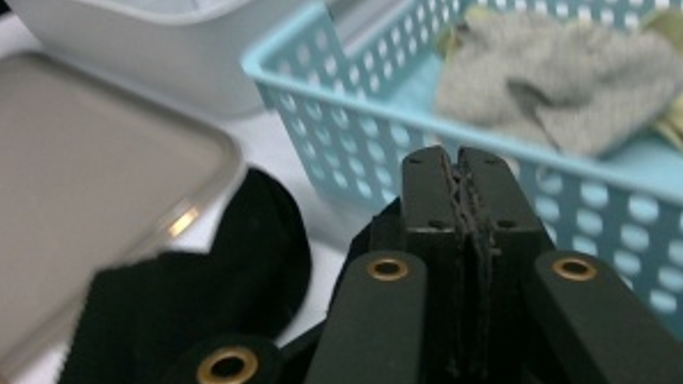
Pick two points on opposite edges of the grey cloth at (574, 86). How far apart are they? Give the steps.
True size ~ 12.8 cm
Edges: (444, 63), (668, 103)
Apparent size = sqrt((668 - 444)**2 + (103 - 63)**2) = 228 px
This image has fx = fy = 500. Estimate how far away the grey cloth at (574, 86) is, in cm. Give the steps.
Distance from the camera = focal length * true size / apparent size = 500 * 12.8 / 228 = 28.1 cm
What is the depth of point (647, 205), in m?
0.151
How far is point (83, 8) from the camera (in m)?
0.331
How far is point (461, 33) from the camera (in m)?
0.328
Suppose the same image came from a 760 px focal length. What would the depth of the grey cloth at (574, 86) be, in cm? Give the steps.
Distance from the camera = focal length * true size / apparent size = 760 * 12.8 / 228 = 42.7 cm
